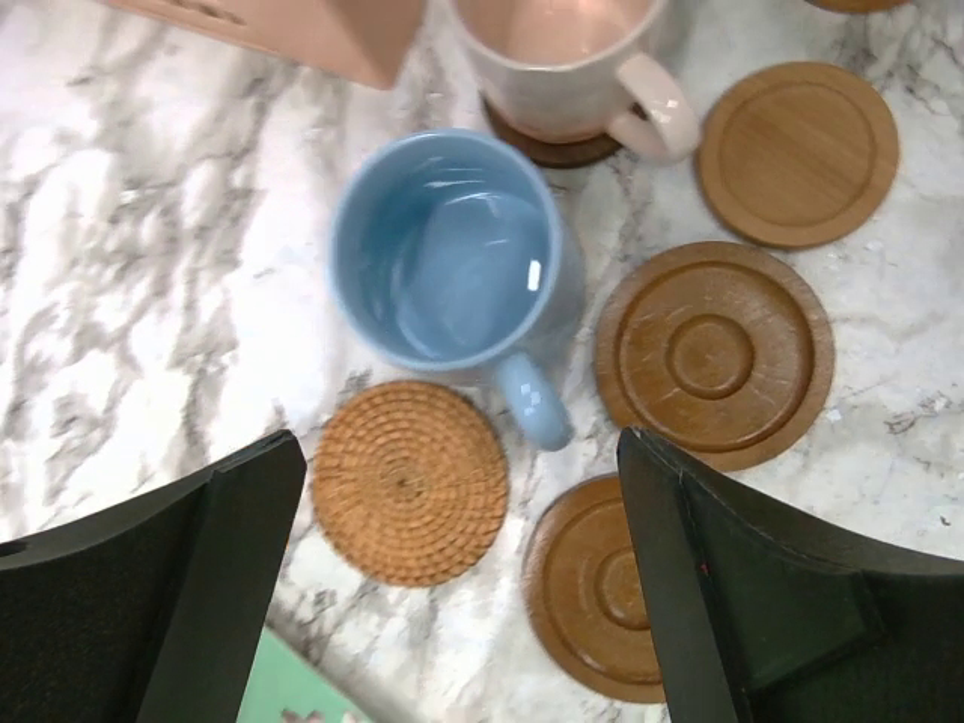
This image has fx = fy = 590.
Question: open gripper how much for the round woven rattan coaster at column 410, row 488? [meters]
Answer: About 0.105 m, judging by the image.

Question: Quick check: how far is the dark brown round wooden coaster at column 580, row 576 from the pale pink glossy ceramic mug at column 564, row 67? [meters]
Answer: 0.224 m or so.

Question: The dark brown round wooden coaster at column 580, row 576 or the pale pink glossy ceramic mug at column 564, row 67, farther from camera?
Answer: The dark brown round wooden coaster is further away.

